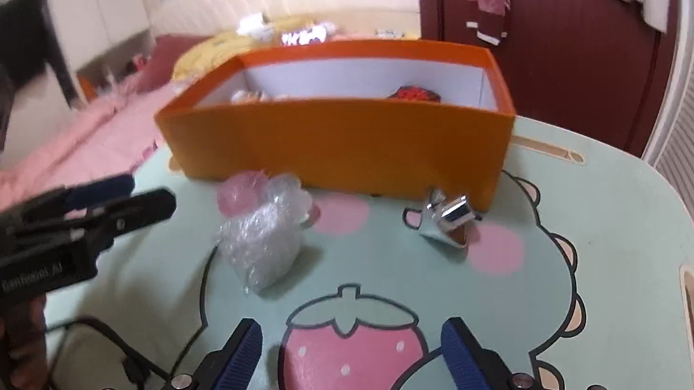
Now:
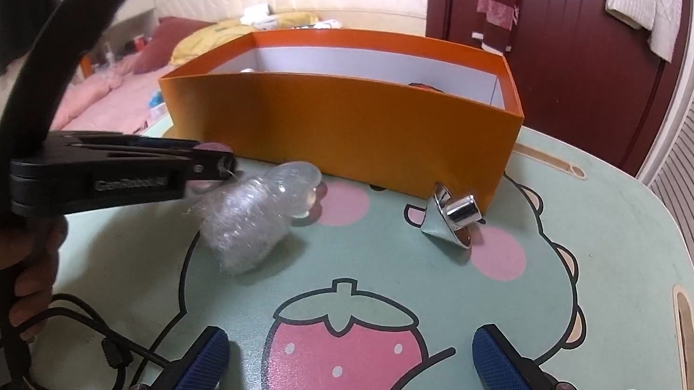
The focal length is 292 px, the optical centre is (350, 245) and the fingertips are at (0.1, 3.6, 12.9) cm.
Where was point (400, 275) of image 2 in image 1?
[400, 277]
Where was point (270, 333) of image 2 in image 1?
[284, 338]
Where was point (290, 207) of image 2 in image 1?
[296, 226]
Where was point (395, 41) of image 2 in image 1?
[381, 47]
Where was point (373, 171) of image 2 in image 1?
[370, 181]
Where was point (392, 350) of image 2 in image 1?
[395, 347]
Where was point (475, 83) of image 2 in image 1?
[464, 81]
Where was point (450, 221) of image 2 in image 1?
[445, 222]
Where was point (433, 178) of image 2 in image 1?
[427, 182]
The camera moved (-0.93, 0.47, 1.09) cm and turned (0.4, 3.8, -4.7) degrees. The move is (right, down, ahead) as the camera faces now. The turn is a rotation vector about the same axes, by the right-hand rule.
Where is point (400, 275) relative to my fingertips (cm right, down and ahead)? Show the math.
In image 1: (400, 277)
Lens distortion: small
Without the rotation = (400, 277) rotated by (-0.4, -3.8, 4.7) degrees = (377, 282)
Shift in x = 377 − 400 = -23 px
Pixels from centre = 377 − 350 = 27 px
Depth = (focal length × move right − pixels from centre × move ahead) ÷ shift = (292 × (-0.93) − 27 × 1.09) ÷ (-23) = (-271.56 − 29.43) ÷ (-23) = -300.99 ÷ (-23) = 13.1 cm
Right of the camera = (x − centre x) × depth ÷ focal length = (400 − 350) × 13.1 ÷ 292 = 2.2 cm
Down from the camera = (y − centre y) × depth ÷ focal length = (275 − 245) × 13.1 ÷ 292 = 1.3 cm
Offset = (right, down, depth) − fingertips = (2.2, 1.3, 13.1) − (0.1, 3.6, 12.9) = (2.1, -2.3, 0.2) cm
Would the fingertips close on that exact spot? no
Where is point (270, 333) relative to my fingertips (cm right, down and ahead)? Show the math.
In image 1: (284, 338)
Lens distortion: small
Without the rotation = (284, 338) rotated by (-0.4, -3.8, 4.7) degrees = (255, 335)
Shift in x = 255 − 270 = -15 px
Pixels from centre = 255 − 350 = -95 px
Depth = (focal length × move right − pixels from centre × move ahead) ÷ shift = (292 × (-0.93) − (-95) × 1.09) ÷ (-15) = (-271.56 − (-103.55)) ÷ (-15) = -168.01 ÷ (-15) = 11.2 cm
Right of the camera ≈ -3.3 cm
Down from the camera ≈ 3.6 cm
Offset = (right, down, depth) − fingertips = (-3.3, 3.6, 11.2) − (0.1, 3.6, 12.9) = (-3.4, 0.0, -1.7) cm
Would the fingertips close on that exact spot? maybe
